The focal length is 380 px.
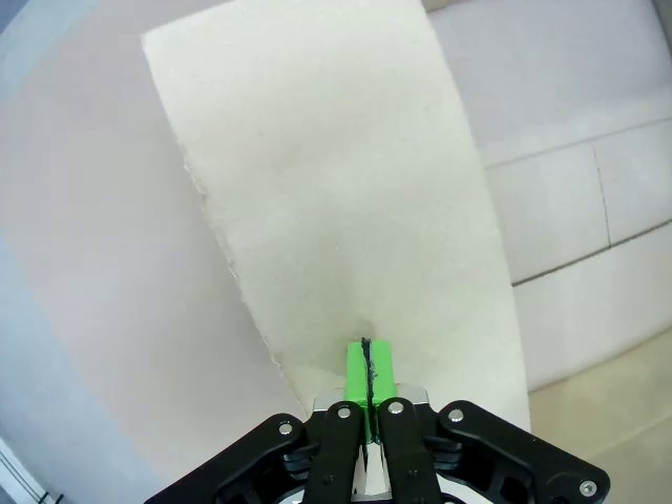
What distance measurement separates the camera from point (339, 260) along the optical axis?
15.8 cm

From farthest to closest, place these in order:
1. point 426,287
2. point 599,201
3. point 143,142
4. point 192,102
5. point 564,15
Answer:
1. point 143,142
2. point 599,201
3. point 564,15
4. point 426,287
5. point 192,102

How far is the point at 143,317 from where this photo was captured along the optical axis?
1.150 feet

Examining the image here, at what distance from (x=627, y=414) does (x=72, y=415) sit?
67.6cm

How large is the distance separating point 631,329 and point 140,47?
52.7 centimetres

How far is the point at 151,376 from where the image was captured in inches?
14.79

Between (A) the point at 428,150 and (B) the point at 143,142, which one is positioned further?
(B) the point at 143,142

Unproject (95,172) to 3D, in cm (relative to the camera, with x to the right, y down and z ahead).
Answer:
(-22.7, -7.9, 30.7)

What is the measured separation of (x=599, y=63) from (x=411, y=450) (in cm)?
31.2

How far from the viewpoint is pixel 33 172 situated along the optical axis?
31.6cm

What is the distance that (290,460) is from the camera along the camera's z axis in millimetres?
93

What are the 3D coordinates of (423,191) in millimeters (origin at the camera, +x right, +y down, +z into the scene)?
(38, -27, 154)

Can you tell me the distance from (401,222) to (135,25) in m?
0.294

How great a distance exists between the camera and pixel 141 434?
416 millimetres

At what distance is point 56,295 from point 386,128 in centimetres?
42.2

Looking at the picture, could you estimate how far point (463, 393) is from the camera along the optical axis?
0.178 metres

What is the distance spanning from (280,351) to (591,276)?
0.273 meters

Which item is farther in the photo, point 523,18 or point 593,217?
point 593,217

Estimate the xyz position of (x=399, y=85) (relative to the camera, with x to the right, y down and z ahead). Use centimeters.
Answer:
(2.7, -6.9, 14.2)

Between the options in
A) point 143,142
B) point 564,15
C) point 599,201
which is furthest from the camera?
point 143,142

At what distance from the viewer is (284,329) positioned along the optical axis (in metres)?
0.163

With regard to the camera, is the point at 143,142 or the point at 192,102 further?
the point at 143,142

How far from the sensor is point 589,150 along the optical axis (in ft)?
0.811
